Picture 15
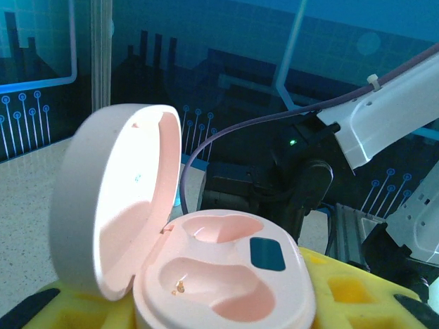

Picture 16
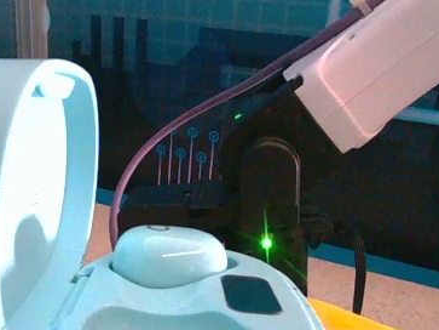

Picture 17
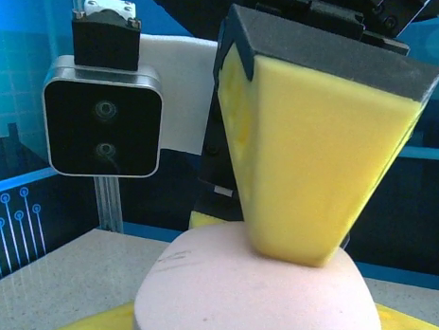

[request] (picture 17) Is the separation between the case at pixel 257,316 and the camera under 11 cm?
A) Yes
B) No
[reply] A
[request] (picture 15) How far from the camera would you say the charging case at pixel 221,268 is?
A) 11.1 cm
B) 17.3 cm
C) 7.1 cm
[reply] C
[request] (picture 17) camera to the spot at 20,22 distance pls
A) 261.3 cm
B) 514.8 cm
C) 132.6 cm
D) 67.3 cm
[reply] D
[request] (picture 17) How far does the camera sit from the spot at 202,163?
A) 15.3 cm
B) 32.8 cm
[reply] A
